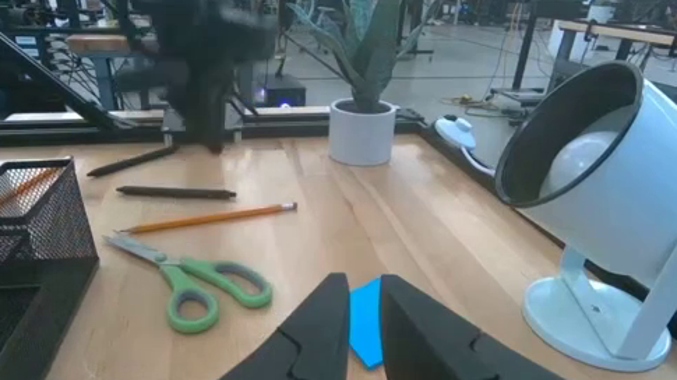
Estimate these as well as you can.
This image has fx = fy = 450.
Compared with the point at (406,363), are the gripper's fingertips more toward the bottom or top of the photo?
The gripper's fingertips are nearer the top of the photo than the point at (406,363).
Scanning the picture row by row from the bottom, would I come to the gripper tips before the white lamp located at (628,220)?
Yes.
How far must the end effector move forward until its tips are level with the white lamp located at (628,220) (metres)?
The white lamp located at (628,220) is 0.152m ahead.
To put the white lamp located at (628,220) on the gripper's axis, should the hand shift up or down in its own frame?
Move down.
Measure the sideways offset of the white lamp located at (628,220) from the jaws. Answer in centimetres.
Roughly 16.9cm to the right.
